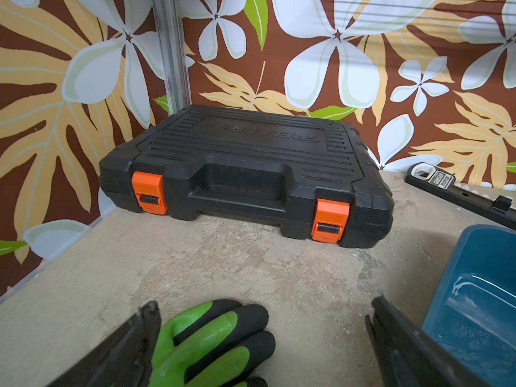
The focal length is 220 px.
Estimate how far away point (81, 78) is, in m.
0.290
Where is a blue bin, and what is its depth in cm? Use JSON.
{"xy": [505, 302], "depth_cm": 22.1}
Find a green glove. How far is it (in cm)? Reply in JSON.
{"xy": [210, 338], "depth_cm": 16.8}
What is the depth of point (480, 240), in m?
0.225
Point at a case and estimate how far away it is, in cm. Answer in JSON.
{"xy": [247, 168], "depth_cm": 28.0}
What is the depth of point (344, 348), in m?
0.189
